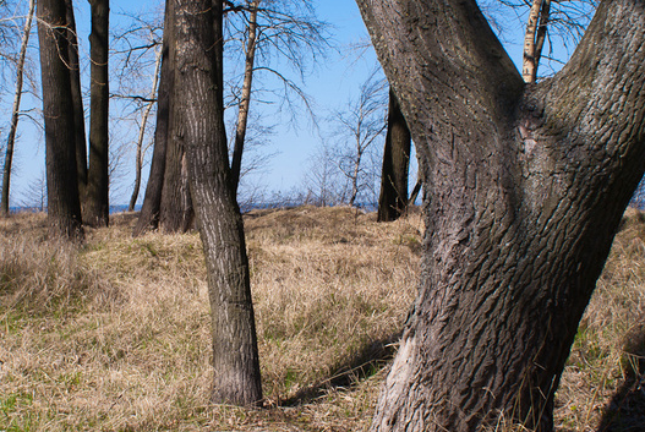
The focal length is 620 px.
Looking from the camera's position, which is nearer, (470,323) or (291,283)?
(470,323)

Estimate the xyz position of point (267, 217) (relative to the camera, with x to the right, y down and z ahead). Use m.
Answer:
(-1.18, 0.04, 13.15)

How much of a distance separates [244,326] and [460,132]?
193 cm

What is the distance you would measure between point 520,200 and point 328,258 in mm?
4989

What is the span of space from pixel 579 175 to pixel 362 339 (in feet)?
9.53

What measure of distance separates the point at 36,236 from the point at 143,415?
22.6 ft

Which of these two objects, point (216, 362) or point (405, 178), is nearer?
point (216, 362)

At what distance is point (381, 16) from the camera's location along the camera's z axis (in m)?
3.47

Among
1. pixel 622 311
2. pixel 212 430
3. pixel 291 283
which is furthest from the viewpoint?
pixel 291 283

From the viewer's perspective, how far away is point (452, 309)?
3.29 meters

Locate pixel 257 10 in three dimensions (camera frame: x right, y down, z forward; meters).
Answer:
(-0.54, -1.64, 5.14)

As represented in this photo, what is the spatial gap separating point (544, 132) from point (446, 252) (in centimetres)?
73

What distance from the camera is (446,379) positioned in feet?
10.9

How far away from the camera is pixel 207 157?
14.0 feet

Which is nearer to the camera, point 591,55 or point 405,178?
point 591,55

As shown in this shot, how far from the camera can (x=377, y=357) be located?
5.22 m

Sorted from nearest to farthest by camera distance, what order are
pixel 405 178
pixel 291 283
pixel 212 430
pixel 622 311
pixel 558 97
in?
pixel 558 97 → pixel 212 430 → pixel 622 311 → pixel 291 283 → pixel 405 178

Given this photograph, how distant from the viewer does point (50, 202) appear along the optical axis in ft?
32.2

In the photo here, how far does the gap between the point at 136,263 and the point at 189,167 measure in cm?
378

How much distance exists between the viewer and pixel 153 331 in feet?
18.4

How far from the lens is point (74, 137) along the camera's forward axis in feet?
34.0

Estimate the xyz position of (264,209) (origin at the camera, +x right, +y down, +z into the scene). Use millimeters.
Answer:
(-1517, -142, 16172)

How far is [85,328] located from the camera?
5707mm
